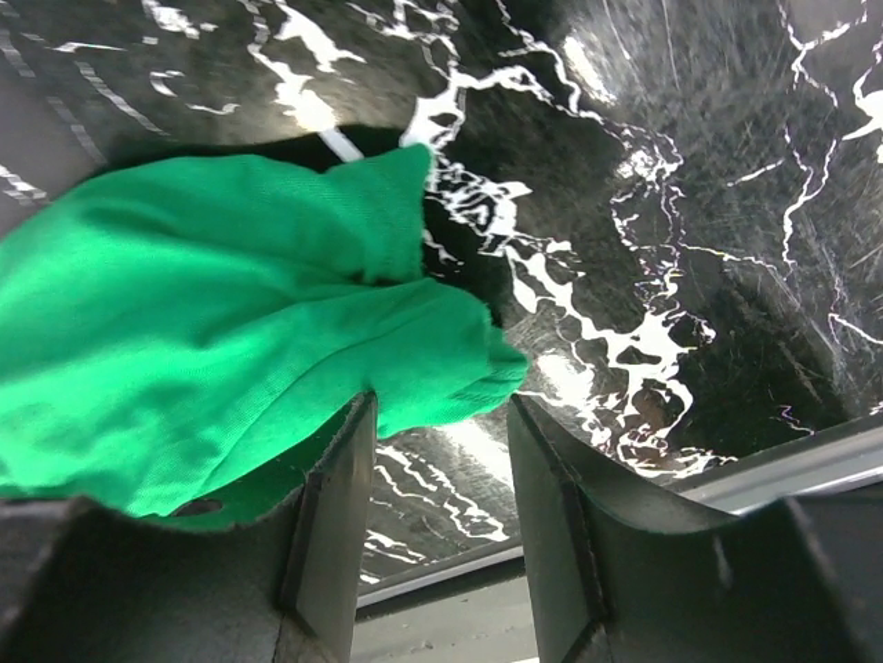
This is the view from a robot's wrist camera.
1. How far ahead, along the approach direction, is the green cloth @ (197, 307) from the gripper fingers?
~2.7 cm
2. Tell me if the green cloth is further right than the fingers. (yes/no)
no
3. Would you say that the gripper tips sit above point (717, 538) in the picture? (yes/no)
yes
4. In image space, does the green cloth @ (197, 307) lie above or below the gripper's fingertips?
above
